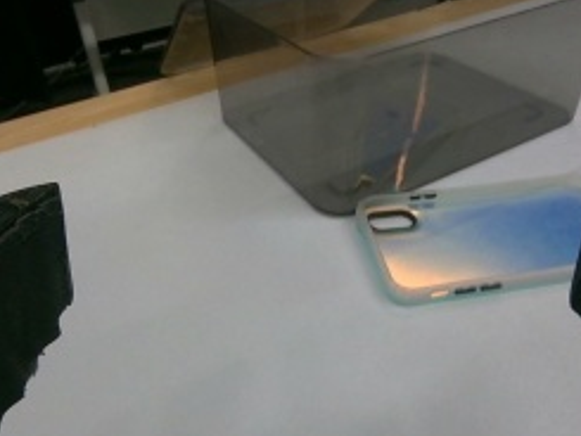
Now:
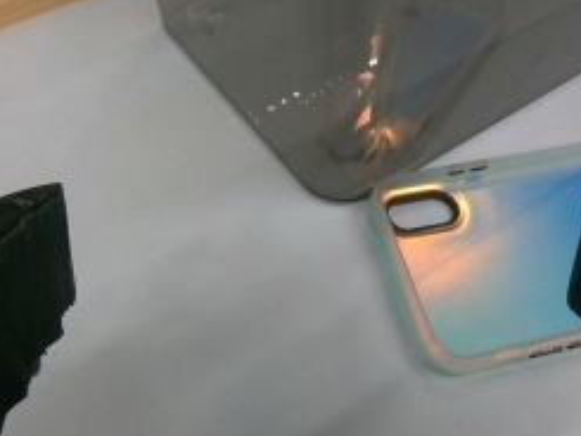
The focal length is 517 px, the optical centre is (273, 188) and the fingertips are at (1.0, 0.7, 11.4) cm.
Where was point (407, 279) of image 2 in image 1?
[379, 256]
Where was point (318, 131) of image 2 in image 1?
[326, 177]
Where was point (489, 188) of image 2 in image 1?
[439, 209]
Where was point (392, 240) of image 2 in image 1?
[370, 235]
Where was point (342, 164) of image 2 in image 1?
[340, 196]
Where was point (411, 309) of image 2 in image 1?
[380, 271]
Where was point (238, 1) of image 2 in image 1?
[277, 103]
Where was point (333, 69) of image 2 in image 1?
[336, 143]
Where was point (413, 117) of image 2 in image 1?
[389, 169]
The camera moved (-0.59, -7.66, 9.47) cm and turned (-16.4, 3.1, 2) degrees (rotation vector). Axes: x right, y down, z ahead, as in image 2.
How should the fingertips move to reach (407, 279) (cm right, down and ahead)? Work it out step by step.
Match in image 1: (379, 256)
Lens distortion: small
Without the rotation = (379, 256) rotated by (16.4, -3.1, -2) degrees = (350, 104)
Disparity in y = 104 - 279 = -175 px
Pixels from centre = 104 - 188 = -84 px
Depth = (focal length * move down - pixels from centre * move ahead) / disparity = (517 * (-7.66) - (-84) * 9.47) / (-175) = (-3960.22 - (-795.48)) / (-175) = -3164.74 / (-175) = 18.1 cm
Right of the camera = (x - centre x) * depth / focal length = (407 - 273) * 18.1 / 517 = 4.7 cm
Down from the camera = (y - centre y) * depth / focal length = (279 - 188) * 18.1 / 517 = 3.2 cm
Offset = (right, down, depth) - fingertips = (4.7, 3.2, 18.1) - (1.0, 0.7, 11.4) = (3.7, 2.5, 6.7) cm
Would the fingertips close on that exact spot? no
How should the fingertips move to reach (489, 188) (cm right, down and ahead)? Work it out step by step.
Match in image 1: (439, 209)
Lens distortion: small
Without the rotation = (439, 209) rotated by (16.4, -3.1, -2) degrees = (411, 54)
Disparity in y = 54 - 188 = -134 px
Pixels from centre = 54 - 188 = -134 px
Depth = (focal length * move down - pixels from centre * move ahead) / disparity = (517 * (-7.66) - (-134) * 9.47) / (-134) = (-3960.22 - (-1268.98)) / (-134) = -2691.24 / (-134) = 20.1 cm
Right of the camera = (x - centre x) * depth / focal length = (489 - 273) * 20.1 / 517 = 8.4 cm
Down from the camera = (y - centre y) * depth / focal length = (188 - 188) * 20.1 / 517 = 0.0 cm
Offset = (right, down, depth) - fingertips = (8.4, 0.0, 20.1) - (1.0, 0.7, 11.4) = (7.4, -0.7, 8.7) cm
Would the fingertips close on that exact spot? no
